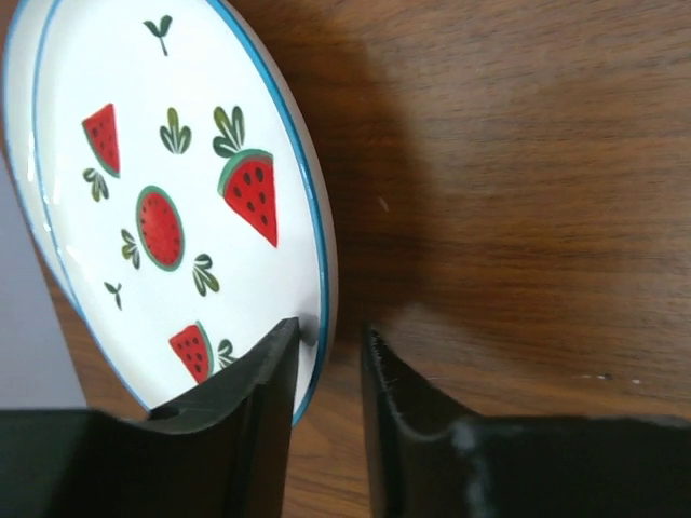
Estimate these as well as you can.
Question: Not the pixel distance, the real one: how far is the point at (278, 77) from the point at (380, 365) in meters?
Answer: Around 0.09 m.

Question: Is it the point at (380, 365) or the point at (166, 106) that's closer to the camera?
Answer: The point at (380, 365) is the nearer one.

Question: Can you tell if the point at (156, 232) is closer to the camera than the point at (100, 29)?
Answer: no

Question: Can you estimate how far the point at (166, 106) is from the point at (100, 29) in meters?
Answer: Best guess: 0.04 m.

Question: camera to the point at (278, 77) distance pls
In meters, please.
Answer: Around 0.13 m.

Question: Please determine how far apart the point at (156, 232) and the point at (547, 391) are. In meters, please.
Answer: About 0.19 m apart.

